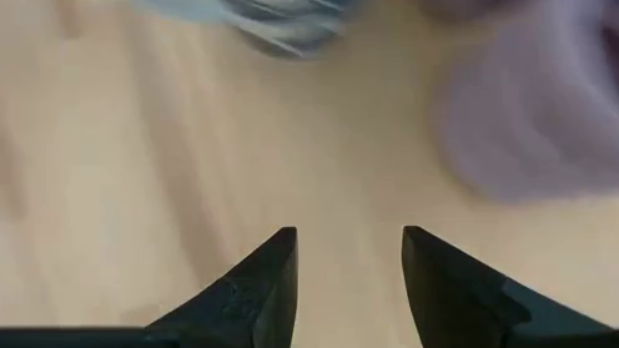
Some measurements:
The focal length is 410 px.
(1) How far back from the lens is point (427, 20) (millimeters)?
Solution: 386 millimeters
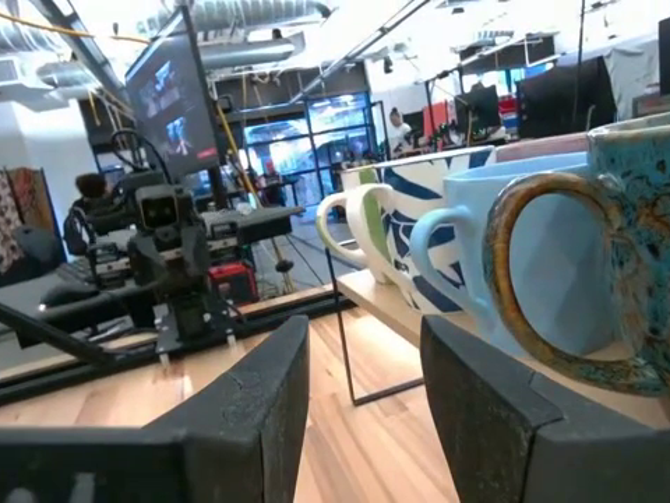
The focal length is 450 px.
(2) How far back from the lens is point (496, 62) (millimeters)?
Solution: 5156 millimeters
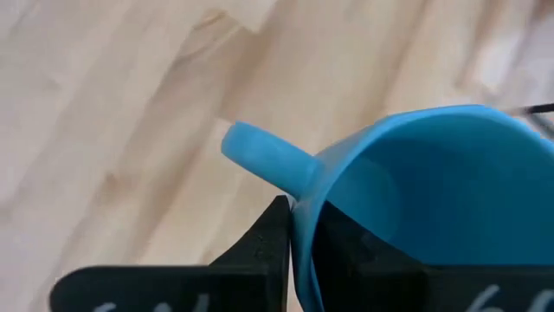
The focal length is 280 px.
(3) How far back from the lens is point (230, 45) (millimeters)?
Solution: 232 millimeters
